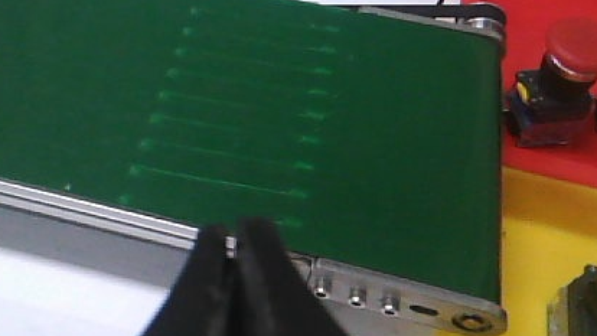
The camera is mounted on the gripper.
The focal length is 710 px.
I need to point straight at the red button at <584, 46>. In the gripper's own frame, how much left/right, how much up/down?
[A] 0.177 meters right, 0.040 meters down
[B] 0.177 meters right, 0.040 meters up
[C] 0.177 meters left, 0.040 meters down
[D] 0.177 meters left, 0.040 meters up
A
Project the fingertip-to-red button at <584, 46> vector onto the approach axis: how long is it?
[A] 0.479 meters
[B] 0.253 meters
B
